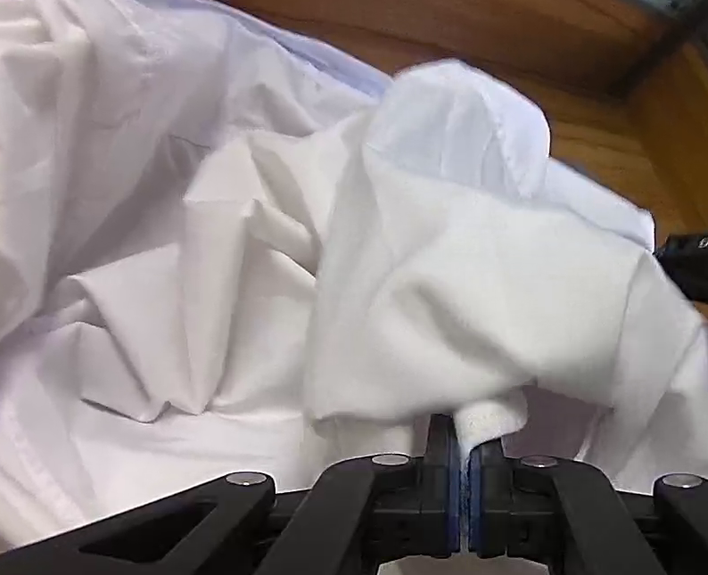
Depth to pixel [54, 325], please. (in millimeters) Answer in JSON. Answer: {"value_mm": 276}
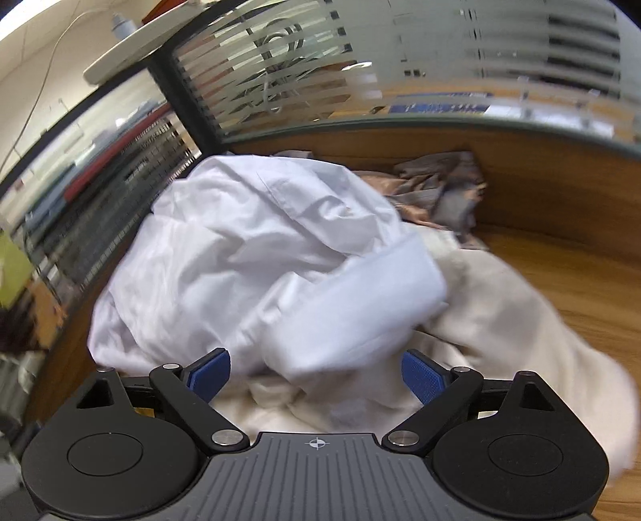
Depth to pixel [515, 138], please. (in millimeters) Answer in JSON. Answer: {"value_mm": 210}
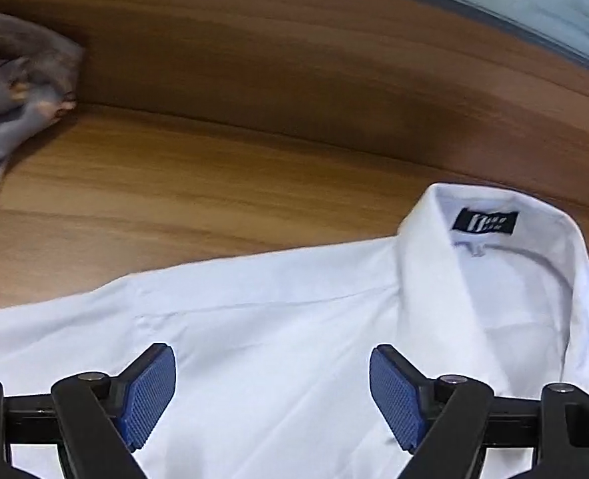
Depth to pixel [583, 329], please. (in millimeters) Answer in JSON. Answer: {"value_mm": 291}
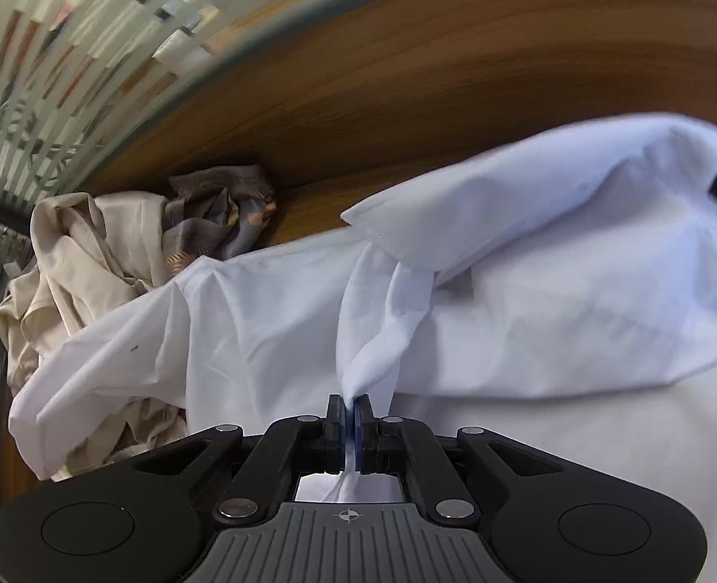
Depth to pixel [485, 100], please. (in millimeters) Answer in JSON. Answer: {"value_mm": 205}
